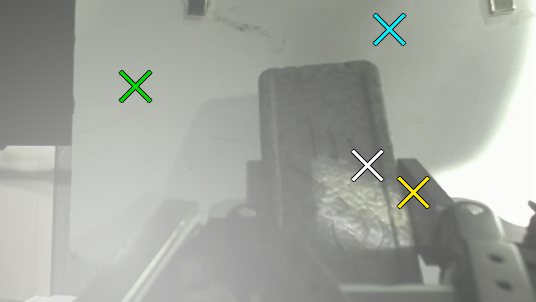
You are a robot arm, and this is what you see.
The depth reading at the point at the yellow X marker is 15 cm.
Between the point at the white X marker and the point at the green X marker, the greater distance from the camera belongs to the point at the green X marker.
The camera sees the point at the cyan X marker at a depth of 22 cm.
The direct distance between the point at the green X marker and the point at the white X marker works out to 14 cm.
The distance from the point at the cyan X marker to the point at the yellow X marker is 10 cm.
